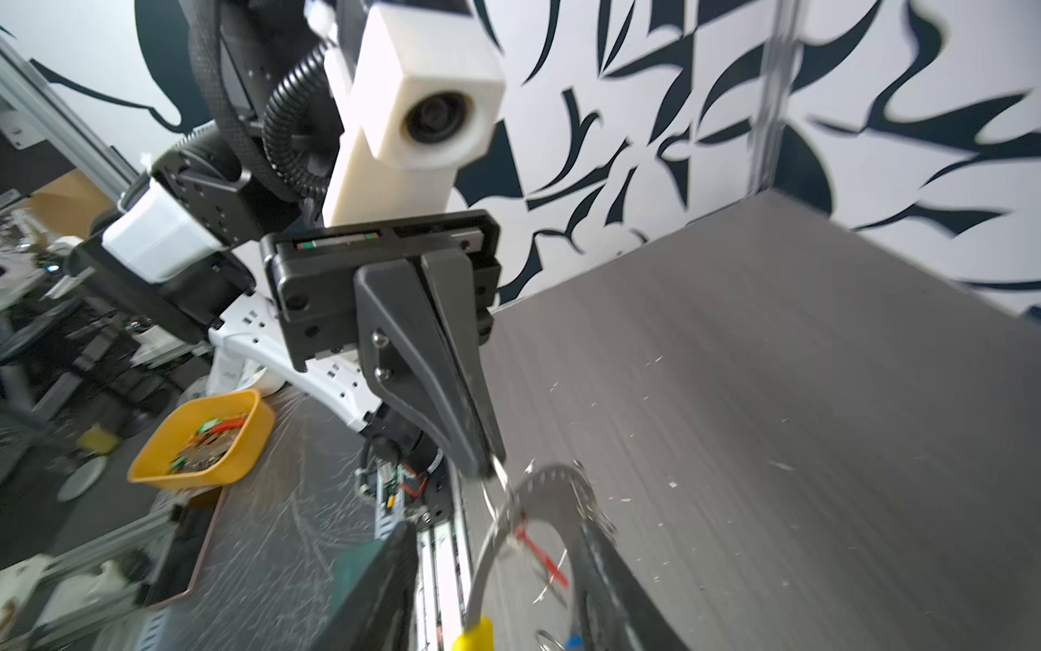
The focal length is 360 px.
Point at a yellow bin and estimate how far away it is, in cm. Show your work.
Pixel: (149, 468)
Opposite edges: (137, 455), (271, 430)
Size in the image = sqrt((271 - 137)**2 + (455 - 430)**2) = 136 px
Physical size ~ 25.7 cm
Depth = focal length * physical size / size in the image = 360 * 25.7 / 136 = 68.0 cm
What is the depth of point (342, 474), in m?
0.59
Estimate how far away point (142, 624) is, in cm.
52.8
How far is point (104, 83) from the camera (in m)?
0.47
